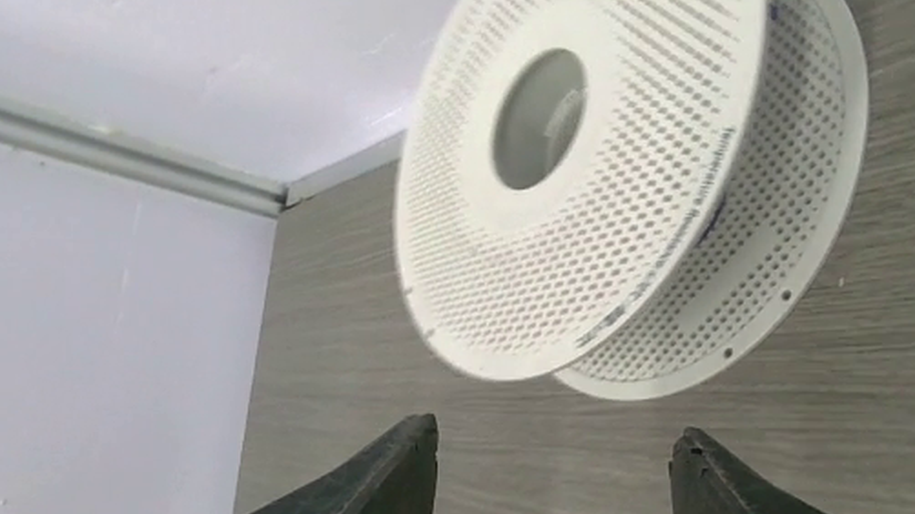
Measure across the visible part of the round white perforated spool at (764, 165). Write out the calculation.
Real size ≈ 15.9 cm
Opposite edges: (653, 395), (844, 2)
Apparent size = √((844 − 653)² + (395 − 2)²) = 437 px
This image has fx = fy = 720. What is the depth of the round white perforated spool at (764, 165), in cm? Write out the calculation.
Depth = focal length × real size / apparent size = 720 × 15.9 / 437 = 26.2 cm
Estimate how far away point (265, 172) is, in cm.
64.2
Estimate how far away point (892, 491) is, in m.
0.213
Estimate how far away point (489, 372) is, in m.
0.267
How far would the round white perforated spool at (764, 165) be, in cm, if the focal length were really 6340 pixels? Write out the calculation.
Depth = focal length × real size / apparent size = 6340 × 15.9 / 437 = 230.7 cm
